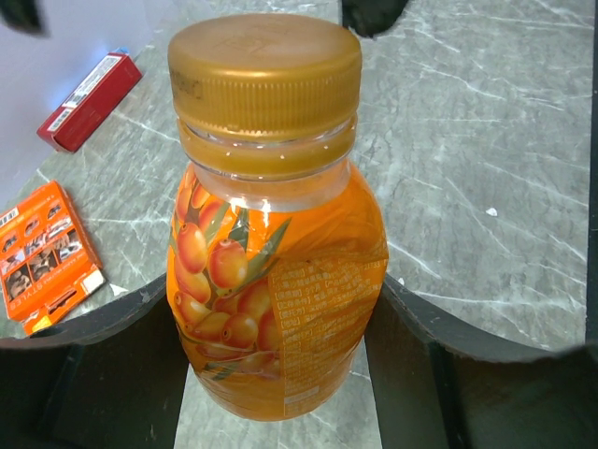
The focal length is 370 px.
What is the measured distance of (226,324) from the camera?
90mm

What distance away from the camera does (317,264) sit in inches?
3.51

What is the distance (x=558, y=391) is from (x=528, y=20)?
1.840 ft

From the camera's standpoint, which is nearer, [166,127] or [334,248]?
[334,248]

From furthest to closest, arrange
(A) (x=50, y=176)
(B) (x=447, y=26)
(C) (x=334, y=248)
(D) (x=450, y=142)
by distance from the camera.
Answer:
(A) (x=50, y=176), (B) (x=447, y=26), (D) (x=450, y=142), (C) (x=334, y=248)

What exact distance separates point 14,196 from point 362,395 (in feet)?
1.89

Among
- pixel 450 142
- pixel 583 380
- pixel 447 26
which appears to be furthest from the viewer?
pixel 447 26

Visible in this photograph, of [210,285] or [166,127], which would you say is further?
[166,127]

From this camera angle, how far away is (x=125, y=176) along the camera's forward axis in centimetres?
49.5

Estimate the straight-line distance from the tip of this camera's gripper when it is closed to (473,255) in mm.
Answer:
226

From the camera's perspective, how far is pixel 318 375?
11.4 centimetres

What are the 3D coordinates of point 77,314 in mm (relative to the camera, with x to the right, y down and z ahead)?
(-237, 94, 389)

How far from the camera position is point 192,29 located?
75 mm

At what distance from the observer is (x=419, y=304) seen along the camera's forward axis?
99mm

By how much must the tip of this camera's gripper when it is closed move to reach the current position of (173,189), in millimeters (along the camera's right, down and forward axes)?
(-150, -64, 307)

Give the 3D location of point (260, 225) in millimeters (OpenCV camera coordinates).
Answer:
(-8, 0, 78)

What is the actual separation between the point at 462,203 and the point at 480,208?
17 millimetres

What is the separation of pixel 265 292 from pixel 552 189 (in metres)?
0.34

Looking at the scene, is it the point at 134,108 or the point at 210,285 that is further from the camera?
the point at 134,108

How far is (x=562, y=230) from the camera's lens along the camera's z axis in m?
0.30

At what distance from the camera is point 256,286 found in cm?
8.5

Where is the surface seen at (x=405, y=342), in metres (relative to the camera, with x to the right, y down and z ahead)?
(0.026, 0.028, 0.088)

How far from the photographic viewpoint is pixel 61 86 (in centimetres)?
59.6

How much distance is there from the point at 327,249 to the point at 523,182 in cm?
32.4

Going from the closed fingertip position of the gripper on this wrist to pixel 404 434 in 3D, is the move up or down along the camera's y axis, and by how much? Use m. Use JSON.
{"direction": "down", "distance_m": 0.034}

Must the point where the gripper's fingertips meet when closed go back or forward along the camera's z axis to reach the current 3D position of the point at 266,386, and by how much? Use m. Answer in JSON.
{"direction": "back", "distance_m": 0.041}

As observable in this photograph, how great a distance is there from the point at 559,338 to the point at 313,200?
0.906 feet
